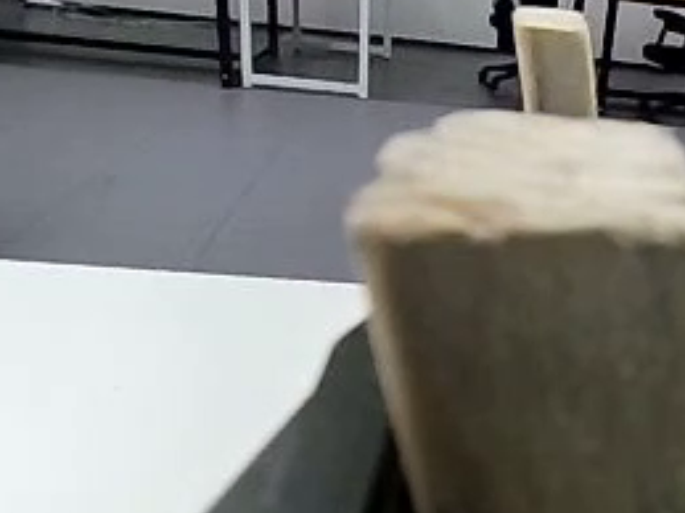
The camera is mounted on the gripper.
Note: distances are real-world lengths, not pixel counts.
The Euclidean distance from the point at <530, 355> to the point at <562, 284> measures 0.2 inches.
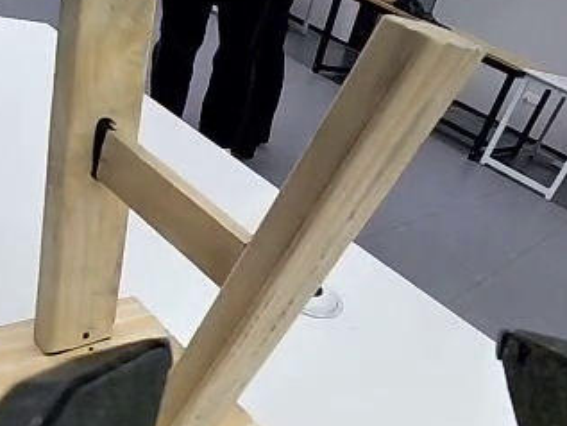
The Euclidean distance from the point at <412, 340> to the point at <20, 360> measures 10.3 inches.
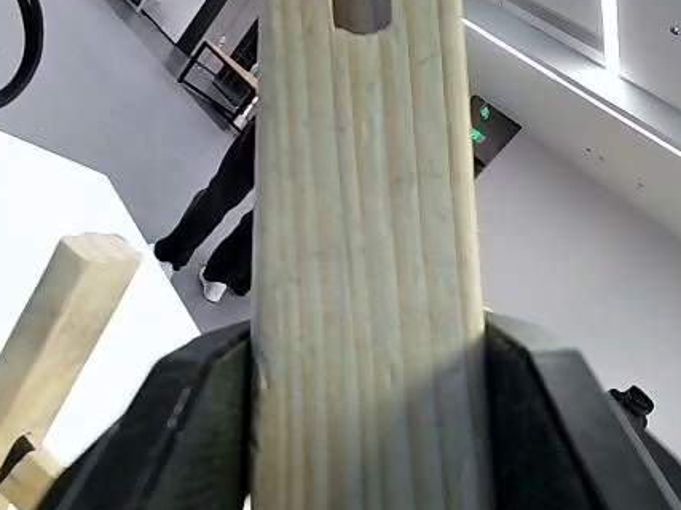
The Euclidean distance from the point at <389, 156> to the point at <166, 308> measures 23.0 inches.
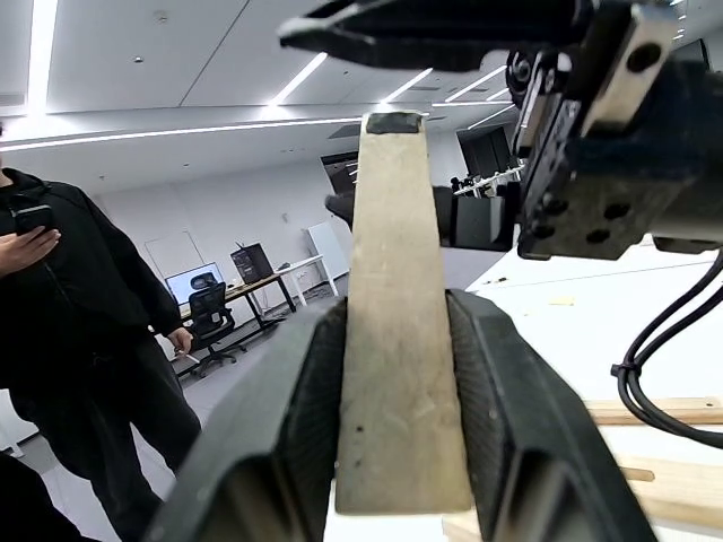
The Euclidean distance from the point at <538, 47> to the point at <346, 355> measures 4.0 inches.
